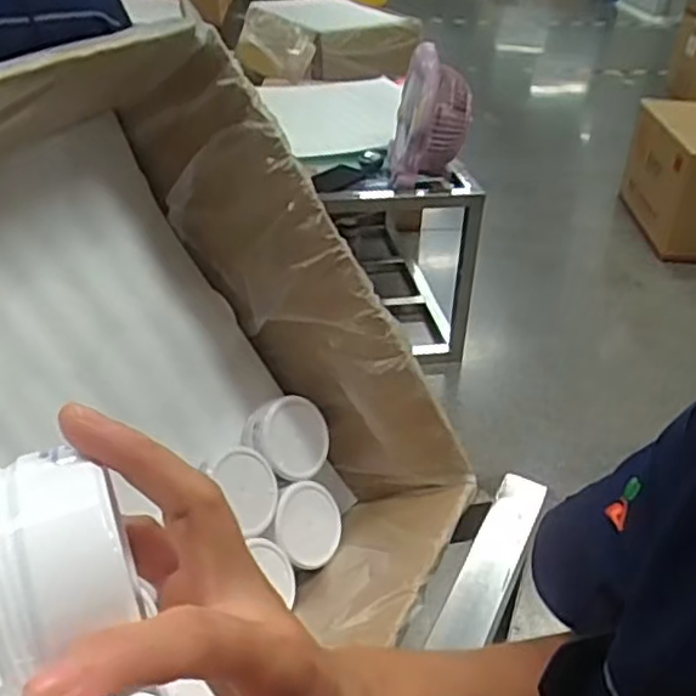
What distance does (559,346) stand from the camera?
1.83 m

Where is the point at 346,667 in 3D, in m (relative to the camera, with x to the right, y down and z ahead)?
(0.000, 0.119, 0.279)

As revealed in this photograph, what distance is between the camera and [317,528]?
26.54 inches

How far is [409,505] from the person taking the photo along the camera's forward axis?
0.68 metres

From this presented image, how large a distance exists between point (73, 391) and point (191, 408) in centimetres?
10.2

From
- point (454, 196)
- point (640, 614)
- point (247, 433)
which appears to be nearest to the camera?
point (640, 614)

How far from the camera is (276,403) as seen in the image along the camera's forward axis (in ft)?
2.23

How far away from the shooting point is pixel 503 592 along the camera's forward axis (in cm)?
55.9

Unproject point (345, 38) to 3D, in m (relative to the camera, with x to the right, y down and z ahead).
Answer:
(-0.009, -1.083, 2.635)

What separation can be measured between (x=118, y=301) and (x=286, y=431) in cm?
18.3

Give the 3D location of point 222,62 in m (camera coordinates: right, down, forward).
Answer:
(-0.096, -0.220, 0.580)

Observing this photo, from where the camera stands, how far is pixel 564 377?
172.9cm

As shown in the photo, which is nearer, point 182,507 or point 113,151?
point 182,507

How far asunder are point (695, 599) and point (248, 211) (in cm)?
47.0

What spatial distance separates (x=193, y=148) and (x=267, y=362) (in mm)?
203

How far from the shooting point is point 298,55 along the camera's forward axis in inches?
85.08

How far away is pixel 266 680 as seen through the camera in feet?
0.73

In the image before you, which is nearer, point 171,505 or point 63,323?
point 171,505

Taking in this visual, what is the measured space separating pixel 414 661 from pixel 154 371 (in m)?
0.38

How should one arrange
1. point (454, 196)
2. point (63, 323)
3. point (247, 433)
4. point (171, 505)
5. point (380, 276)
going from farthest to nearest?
point (380, 276) > point (454, 196) > point (247, 433) > point (63, 323) > point (171, 505)

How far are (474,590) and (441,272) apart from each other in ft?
6.85

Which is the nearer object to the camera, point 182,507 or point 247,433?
point 182,507

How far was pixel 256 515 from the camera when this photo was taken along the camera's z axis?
0.63m
